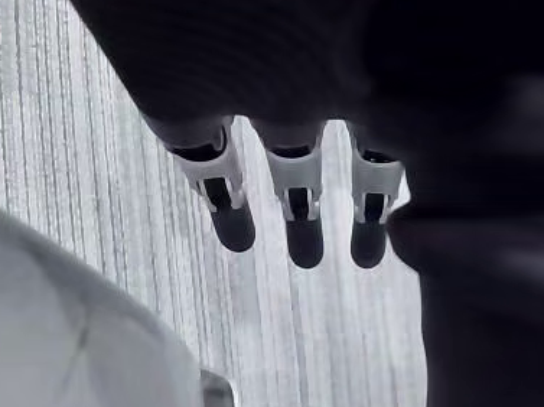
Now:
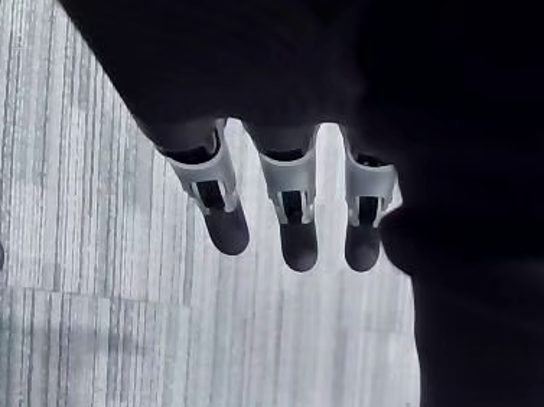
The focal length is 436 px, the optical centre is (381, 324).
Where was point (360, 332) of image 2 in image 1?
hidden
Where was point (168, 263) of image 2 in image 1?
[291, 377]
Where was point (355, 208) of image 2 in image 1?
on the gripper
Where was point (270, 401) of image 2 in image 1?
out of view
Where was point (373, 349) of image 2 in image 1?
out of view
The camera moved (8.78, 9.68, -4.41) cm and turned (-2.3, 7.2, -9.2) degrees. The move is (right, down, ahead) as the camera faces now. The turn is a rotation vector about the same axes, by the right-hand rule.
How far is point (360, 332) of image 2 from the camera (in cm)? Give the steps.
Match in image 1: hidden, so can't triangulate
Estimated depth ≈ 77.9 cm
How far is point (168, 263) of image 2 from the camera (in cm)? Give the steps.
Match in image 1: (291, 377)
Lens distortion: small
With the camera's turn undone = (291, 377) rotated by (2.3, -7.2, 9.2) degrees = (226, 341)
Shift in y = 341 − 263 = 78 px
Pixels from centre = 341 − 324 = 17 px
Depth = (focal length × move down − pixels from centre × move ahead) ÷ shift = (436 × 9.68 − 17 × (-4.41)) ÷ 78 = (4220.48 − (-74.97)) ÷ 78 = 4295.45 ÷ 78 = 55.1 cm
